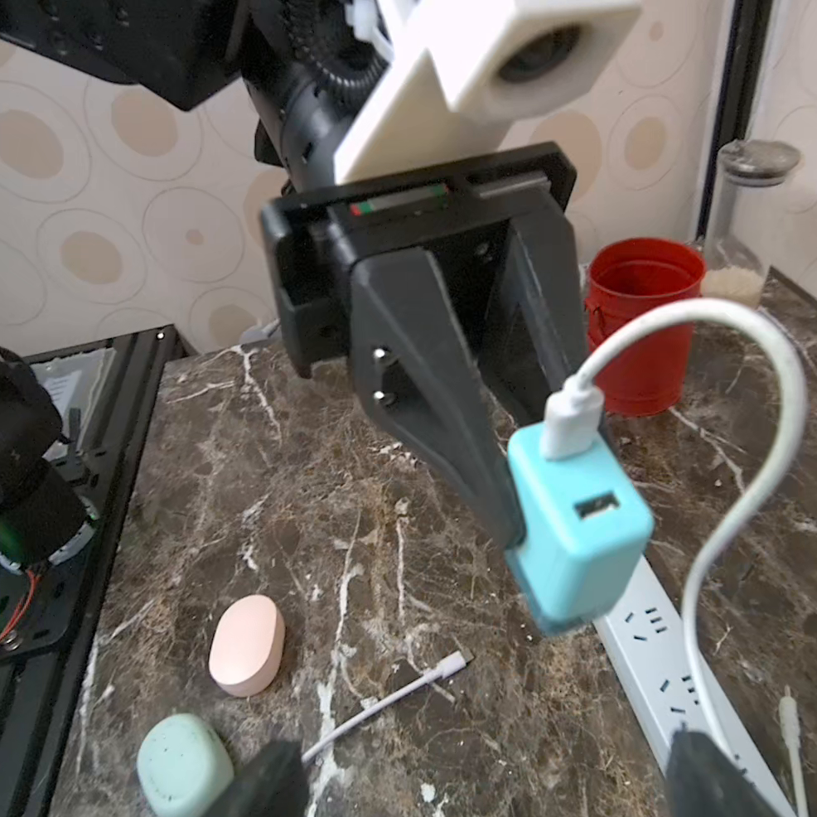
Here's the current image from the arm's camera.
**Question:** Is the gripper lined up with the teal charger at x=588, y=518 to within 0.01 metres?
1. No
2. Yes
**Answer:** 1

